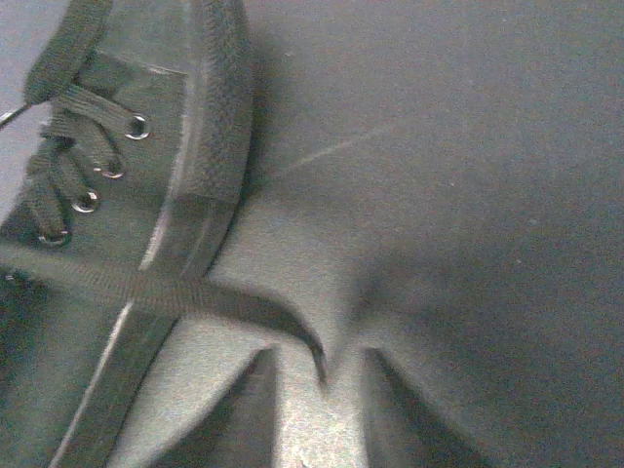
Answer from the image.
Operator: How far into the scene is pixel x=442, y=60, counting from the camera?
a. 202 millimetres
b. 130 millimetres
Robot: b.
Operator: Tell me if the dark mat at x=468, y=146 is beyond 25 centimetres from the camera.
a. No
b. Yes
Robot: a.
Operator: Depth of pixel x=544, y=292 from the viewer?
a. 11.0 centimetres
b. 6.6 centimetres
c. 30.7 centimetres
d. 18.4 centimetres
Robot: a.
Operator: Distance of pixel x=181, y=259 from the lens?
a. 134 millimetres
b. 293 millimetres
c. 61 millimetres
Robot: a.
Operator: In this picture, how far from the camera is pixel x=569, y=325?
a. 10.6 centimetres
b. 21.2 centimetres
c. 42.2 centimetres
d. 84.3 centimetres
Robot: a.
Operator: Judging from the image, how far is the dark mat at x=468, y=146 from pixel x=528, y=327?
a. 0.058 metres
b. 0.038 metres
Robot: a.
